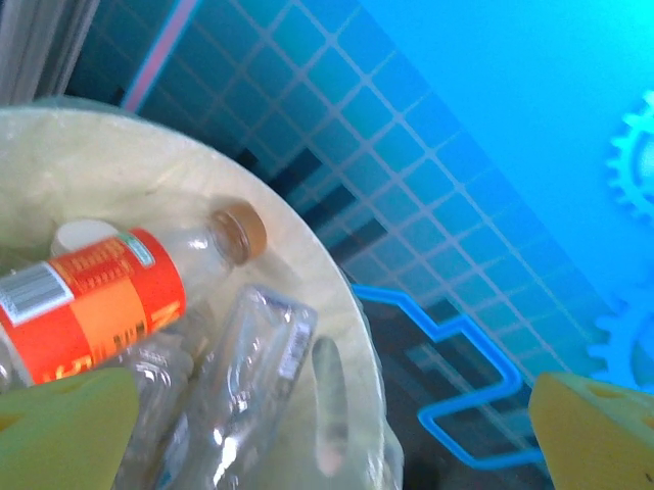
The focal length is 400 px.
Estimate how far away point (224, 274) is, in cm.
26.0
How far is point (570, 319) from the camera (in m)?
0.358
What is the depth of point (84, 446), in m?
0.075
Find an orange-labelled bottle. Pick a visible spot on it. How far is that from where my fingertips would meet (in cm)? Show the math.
Where the fingertips would meet: pixel (332, 390), depth ≈ 9.3 cm
Orange-labelled bottle: pixel (93, 296), depth ≈ 18.4 cm
Forward = object depth − fingertip depth = 18.4 − 9.3 = 9.1 cm
Right of the fingertips ≈ -11.0 cm
Down from the fingertips ≈ -1.0 cm
Total distance = √(forward² + right² + down²) = √(9.1² + (-11.0)² + (-1.0)²) = 14.3 cm
